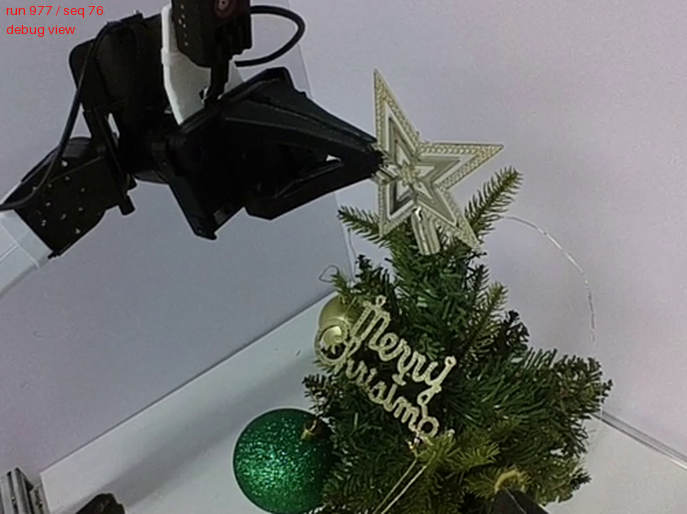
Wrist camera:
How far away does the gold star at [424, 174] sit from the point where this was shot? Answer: 8.2 inches
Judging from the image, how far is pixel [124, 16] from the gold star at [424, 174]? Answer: 22.2 inches
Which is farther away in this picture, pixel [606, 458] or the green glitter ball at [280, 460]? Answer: Pixel [606, 458]
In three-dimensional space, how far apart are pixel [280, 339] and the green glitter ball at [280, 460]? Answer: 22.6 inches
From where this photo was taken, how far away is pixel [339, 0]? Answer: 24.6 inches
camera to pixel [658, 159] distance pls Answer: 15.5 inches
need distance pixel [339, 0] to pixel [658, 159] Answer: 18.8 inches
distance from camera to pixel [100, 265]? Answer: 24.9 inches
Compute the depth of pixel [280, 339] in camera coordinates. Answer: 33.3 inches
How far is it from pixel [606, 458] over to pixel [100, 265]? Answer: 29.7 inches
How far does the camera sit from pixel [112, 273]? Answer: 25.6 inches
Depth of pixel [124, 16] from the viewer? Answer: 21.6 inches
